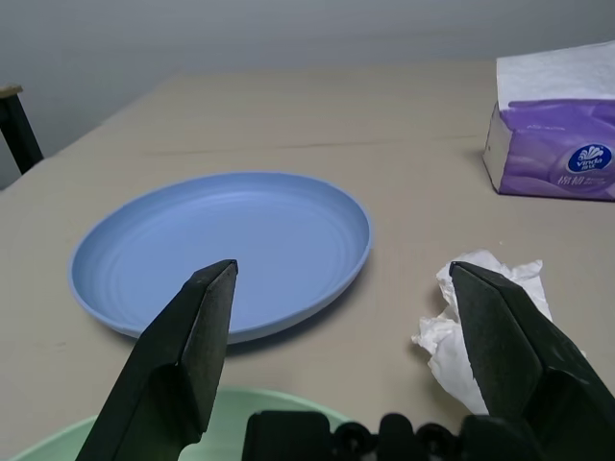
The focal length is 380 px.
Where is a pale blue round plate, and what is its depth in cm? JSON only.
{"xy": [227, 250], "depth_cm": 26.2}
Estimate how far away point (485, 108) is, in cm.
57.0
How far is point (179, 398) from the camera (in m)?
0.078
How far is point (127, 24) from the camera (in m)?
1.226
